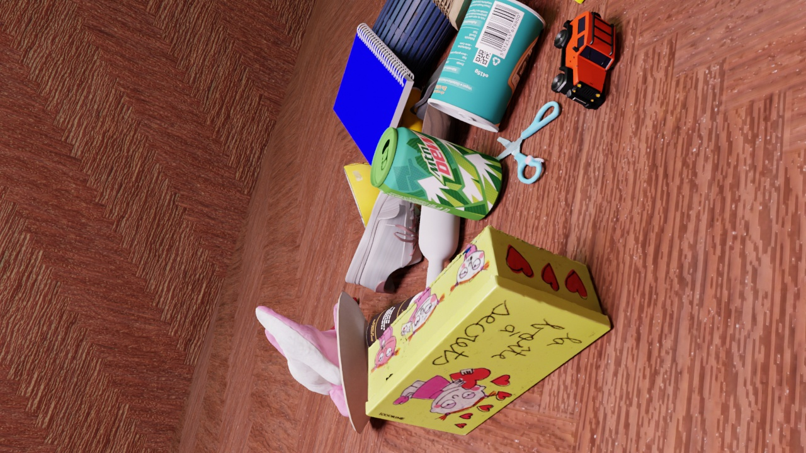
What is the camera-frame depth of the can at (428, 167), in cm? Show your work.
Edges: (374, 153), (499, 194)
True size across the line of sight ≈ 15.9 cm
Size in the image = √((499 - 374)² + (194 - 153)²) = 132 px
Focal length ≈ 580 px
Depth = focal length × true size / size in the image = 580 × 15.9 / 132 = 69.9 cm
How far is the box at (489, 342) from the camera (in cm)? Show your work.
Edges: (368, 415), (577, 261)
True size across the line of sight ≈ 24.1 cm
Size in the image = √((577 - 368)² + (415 - 261)²) = 260 px
Depth = focal length × true size / size in the image = 580 × 24.1 / 260 = 53.8 cm
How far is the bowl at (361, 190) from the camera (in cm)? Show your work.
Edges: (345, 165), (367, 224)
True size across the line of sight ≈ 10.9 cm
Size in the image = √((367 - 345)² + (224 - 165)²) = 63 px
Depth = focal length × true size / size in the image = 580 × 10.9 / 63 = 100.3 cm
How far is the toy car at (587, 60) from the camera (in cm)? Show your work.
Edges: (596, 12), (573, 100)
True size across the line of sight ≈ 9.3 cm
Size in the image = √((596 - 573)² + (100 - 12)²) = 91 px
Depth = focal length × true size / size in the image = 580 × 9.3 / 91 = 59.3 cm
